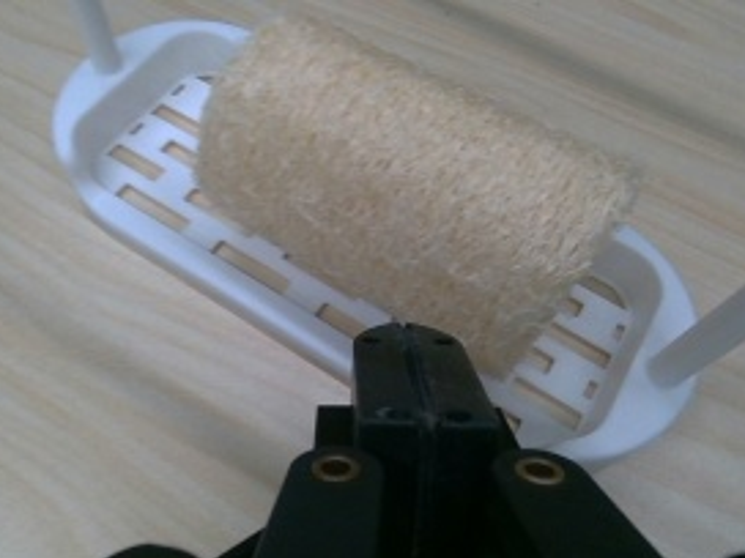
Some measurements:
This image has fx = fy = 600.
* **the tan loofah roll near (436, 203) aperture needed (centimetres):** 4
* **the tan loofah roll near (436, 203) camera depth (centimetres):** 11
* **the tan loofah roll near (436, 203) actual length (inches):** 3
